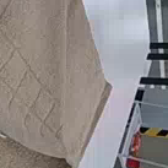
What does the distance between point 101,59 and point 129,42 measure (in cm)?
19.0

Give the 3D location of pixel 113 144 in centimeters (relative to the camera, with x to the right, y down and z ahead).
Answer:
(6.2, 12.8, 56.9)

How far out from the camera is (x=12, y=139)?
0.253m

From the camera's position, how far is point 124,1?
604 millimetres

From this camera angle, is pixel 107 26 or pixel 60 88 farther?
pixel 107 26

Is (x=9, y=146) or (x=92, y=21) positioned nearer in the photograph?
(x=9, y=146)

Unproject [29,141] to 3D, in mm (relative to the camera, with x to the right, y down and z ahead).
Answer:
(-53, 57, 258)

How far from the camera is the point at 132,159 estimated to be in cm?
207.9

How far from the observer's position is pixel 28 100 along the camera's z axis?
26.5cm

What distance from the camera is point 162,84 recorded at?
2.247m

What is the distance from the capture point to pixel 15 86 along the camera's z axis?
0.246 meters

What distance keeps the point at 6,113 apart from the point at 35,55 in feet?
0.219

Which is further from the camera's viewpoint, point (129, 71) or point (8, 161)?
point (129, 71)

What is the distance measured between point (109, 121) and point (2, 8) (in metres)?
0.368

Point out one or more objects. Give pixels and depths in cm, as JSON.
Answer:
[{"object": "towel", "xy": [25, 82], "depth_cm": 25.8}]

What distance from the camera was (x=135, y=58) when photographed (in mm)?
715

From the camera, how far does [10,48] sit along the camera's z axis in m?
0.237

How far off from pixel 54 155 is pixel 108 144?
273 mm
